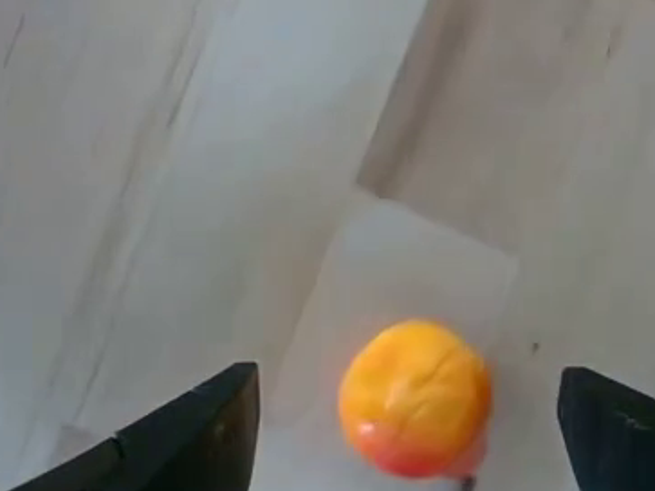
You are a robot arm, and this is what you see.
The orange fruit located at (415, 381) sideways from the fingers: how far? Give it in centimeters. -> 0.2 centimetres to the right
how far ahead of the gripper tips is the orange fruit located at (415, 381) along its axis
Give it in centimeters. -> 0.5 centimetres
